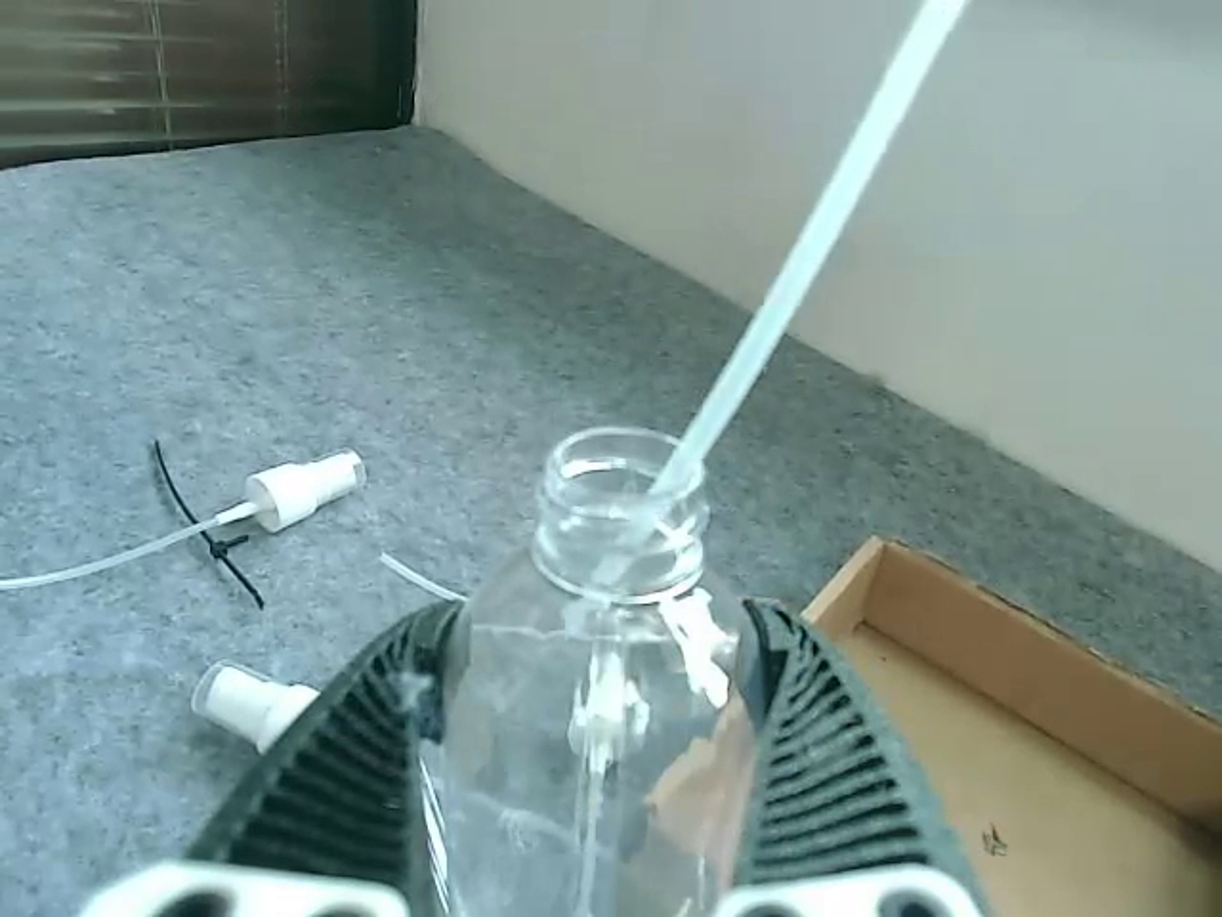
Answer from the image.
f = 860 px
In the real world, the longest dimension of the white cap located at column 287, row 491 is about 1.7 inches.
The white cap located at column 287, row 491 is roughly 0.8 inches across.
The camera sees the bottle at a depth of 4.1 inches.
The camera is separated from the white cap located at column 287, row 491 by 12.8 inches.
